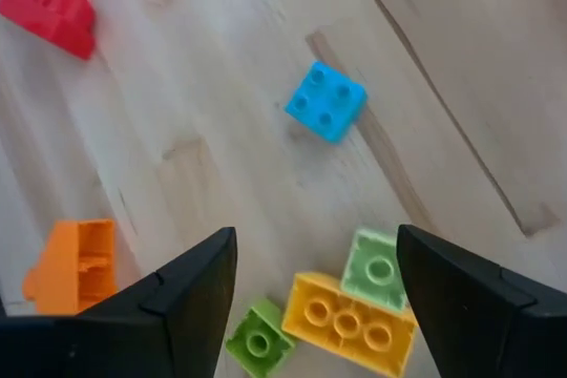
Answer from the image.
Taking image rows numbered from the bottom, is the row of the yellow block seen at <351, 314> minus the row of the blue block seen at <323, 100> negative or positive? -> negative
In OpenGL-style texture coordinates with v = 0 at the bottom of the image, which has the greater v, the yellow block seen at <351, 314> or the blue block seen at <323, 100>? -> the blue block
